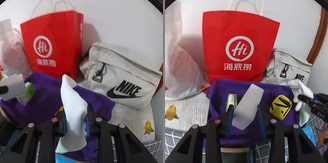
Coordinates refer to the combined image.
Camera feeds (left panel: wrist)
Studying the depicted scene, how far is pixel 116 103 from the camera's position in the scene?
264 mm

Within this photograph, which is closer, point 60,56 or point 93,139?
point 93,139

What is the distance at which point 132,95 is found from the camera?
0.218m

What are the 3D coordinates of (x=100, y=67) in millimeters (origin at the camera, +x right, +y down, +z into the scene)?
(61, -47, 241)

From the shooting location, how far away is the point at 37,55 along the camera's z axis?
0.255m

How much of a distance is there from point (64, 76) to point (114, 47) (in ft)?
0.631

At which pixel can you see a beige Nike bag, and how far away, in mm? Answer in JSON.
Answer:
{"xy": [124, 81], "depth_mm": 214}

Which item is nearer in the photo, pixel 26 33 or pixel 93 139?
pixel 93 139

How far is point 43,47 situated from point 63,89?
0.209 metres

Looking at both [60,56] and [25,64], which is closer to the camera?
[60,56]

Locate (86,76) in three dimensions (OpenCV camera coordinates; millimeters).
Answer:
(18, -20, 300)

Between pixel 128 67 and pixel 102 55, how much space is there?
0.298 feet

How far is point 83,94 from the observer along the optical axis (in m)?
0.263

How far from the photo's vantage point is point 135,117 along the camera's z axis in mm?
224

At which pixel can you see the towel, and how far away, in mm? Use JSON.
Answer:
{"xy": [50, 100], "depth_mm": 250}

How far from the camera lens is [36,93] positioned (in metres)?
0.261

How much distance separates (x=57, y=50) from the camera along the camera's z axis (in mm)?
227

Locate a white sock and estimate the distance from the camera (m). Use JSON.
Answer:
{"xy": [73, 107], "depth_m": 0.085}

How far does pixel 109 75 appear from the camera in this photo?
22.8cm

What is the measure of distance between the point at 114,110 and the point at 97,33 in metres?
0.313
